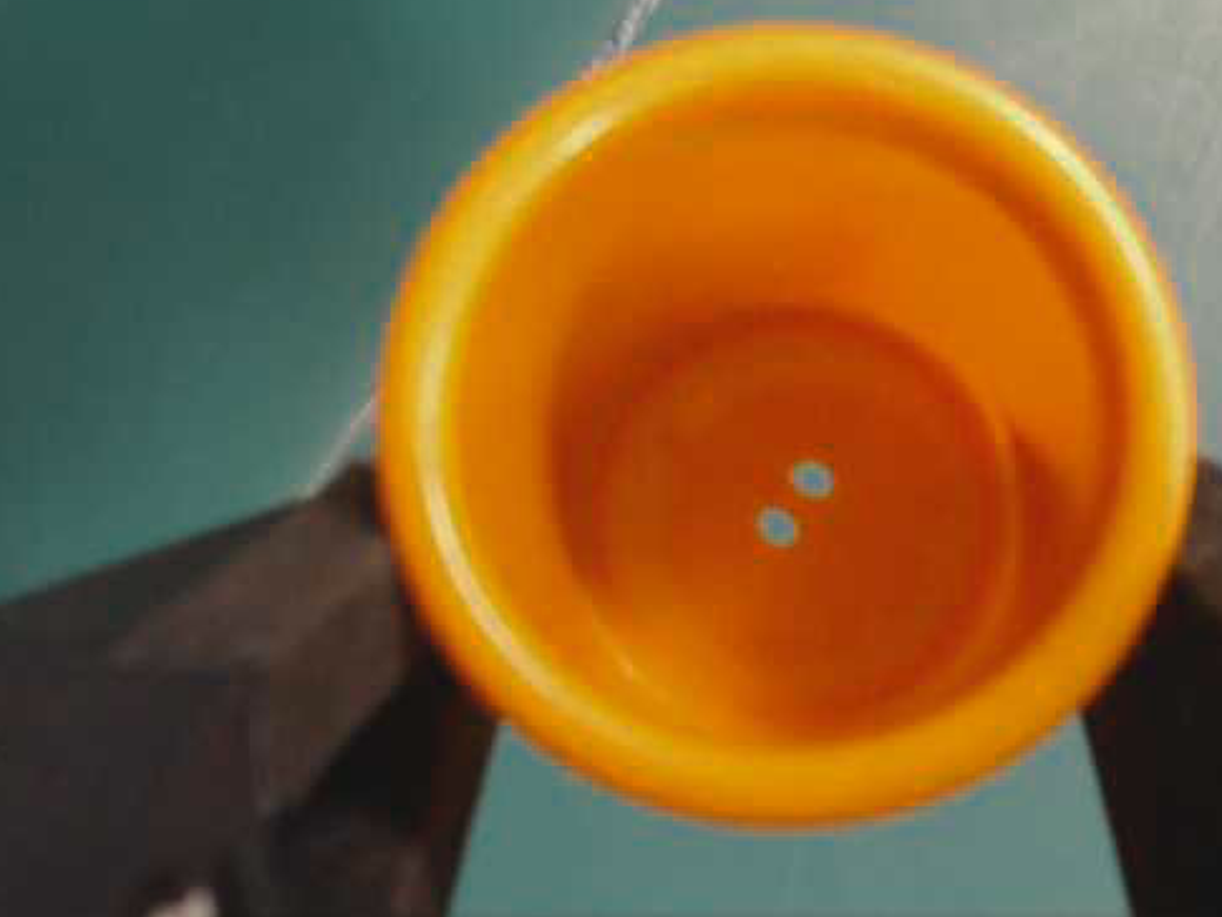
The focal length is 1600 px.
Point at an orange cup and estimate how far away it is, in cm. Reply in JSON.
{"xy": [784, 419], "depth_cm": 15.8}
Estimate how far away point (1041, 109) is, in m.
0.354
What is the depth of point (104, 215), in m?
0.340
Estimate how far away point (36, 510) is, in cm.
32.7
